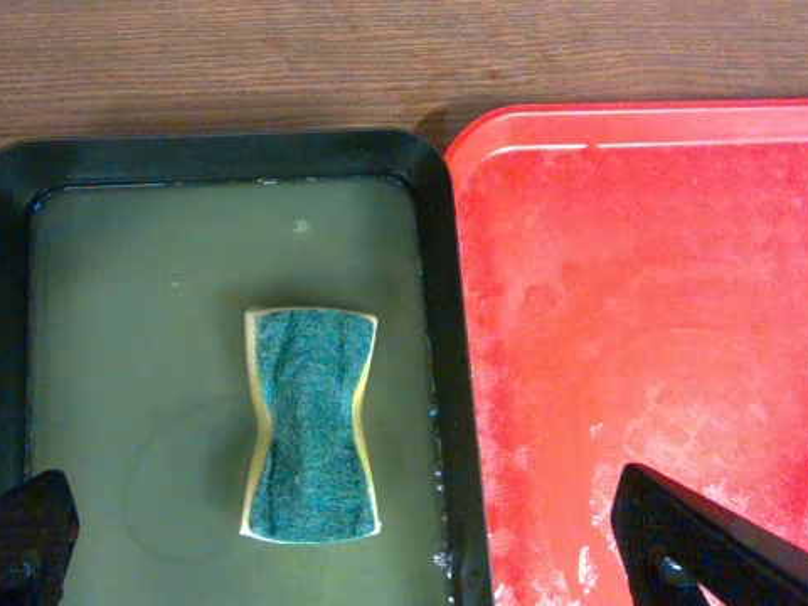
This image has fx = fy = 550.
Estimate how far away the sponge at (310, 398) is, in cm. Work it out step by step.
Actual size ≈ 9.0 cm
Edge pixels: (310, 308), (310, 542)
Apparent size = 542 - 308 = 234 px
Depth = focal length · actual size / apparent size = 550 · 9.0 / 234 = 21.2 cm
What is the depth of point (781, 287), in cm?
27.3
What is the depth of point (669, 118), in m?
0.271
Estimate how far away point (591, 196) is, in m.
0.271
